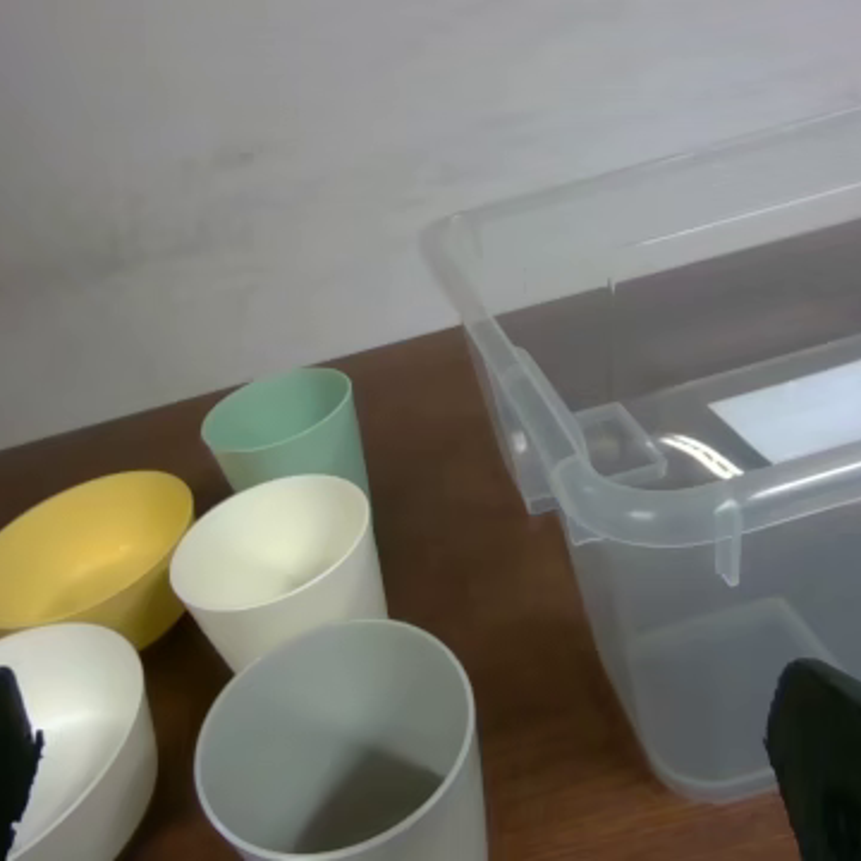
Operator: Which sideways direction, as seen in the image, moves the gripper toward the white bowl at column 75, row 661?
A: right
B: left
Robot: B
Operator: Hey, if someone wanted to slide the yellow bowl at column 68, row 565 so it lines up with the gripper, would they push it right or left in the photo?
A: left
B: right
Robot: B
